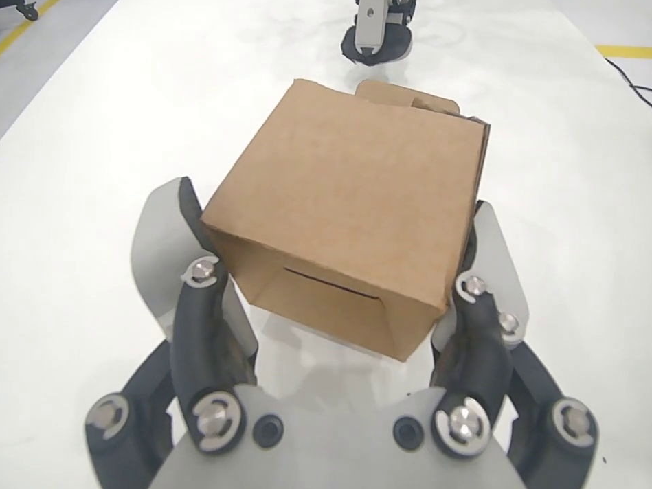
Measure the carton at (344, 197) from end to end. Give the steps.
True span ≈ 11.0 cm
Edges: (303, 324), (382, 83)
Apparent span = √((382 − 303)² + (324 − 83)²) = 254 px
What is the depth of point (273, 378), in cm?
16.5
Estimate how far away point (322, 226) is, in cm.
9.8
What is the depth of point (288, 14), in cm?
39.6
